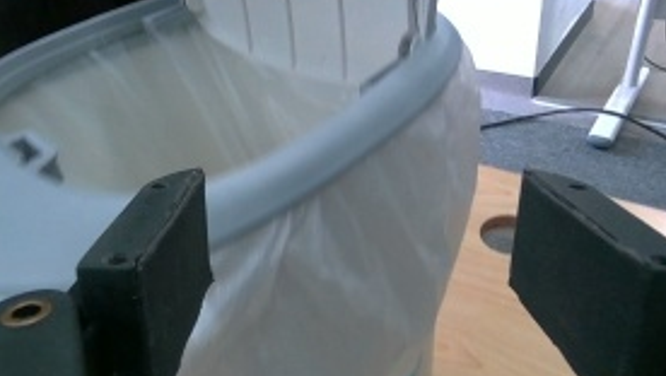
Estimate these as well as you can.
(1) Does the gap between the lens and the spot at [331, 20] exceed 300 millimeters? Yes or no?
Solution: No
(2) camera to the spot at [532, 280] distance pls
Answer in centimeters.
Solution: Around 9.4 centimeters
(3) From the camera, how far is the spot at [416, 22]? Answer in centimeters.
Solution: Around 18.7 centimeters
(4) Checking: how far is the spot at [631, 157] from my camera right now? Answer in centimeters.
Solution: Around 149.4 centimeters
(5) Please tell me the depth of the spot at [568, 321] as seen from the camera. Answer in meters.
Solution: Around 0.085 meters
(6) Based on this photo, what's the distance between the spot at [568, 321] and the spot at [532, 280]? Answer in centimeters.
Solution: Around 1.1 centimeters
